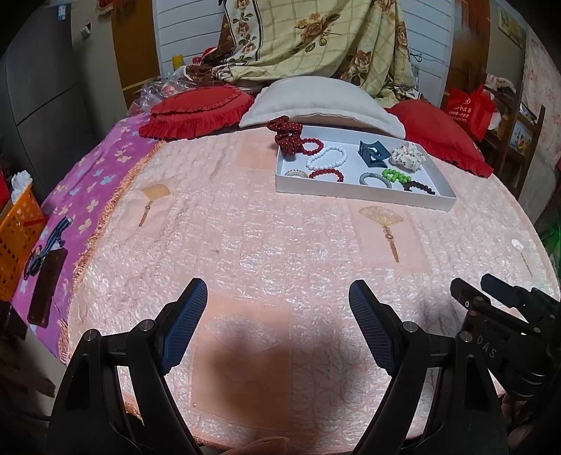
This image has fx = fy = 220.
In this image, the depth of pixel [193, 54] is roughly 0.862 m.
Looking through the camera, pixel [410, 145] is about 0.388 m away.
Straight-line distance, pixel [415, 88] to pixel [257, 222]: 1.315 m.
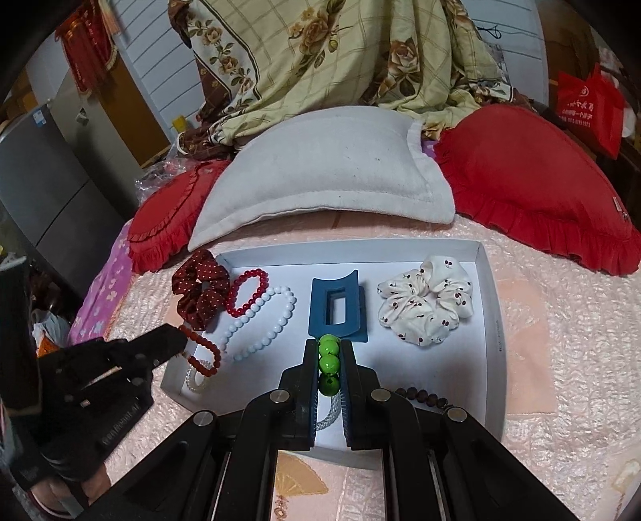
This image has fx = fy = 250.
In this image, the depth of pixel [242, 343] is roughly 0.267 m.
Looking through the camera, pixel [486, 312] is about 0.195 m away.
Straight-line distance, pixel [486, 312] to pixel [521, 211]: 0.158 m.
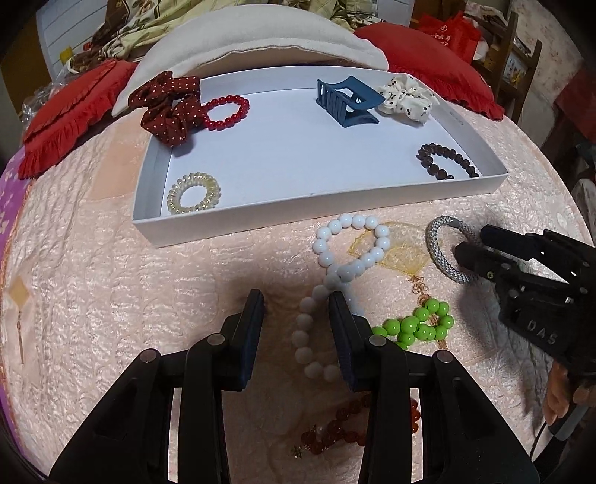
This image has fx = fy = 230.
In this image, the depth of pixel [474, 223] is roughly 0.160 m.
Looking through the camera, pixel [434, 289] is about 0.133 m away.
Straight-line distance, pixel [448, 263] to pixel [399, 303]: 0.051 m.
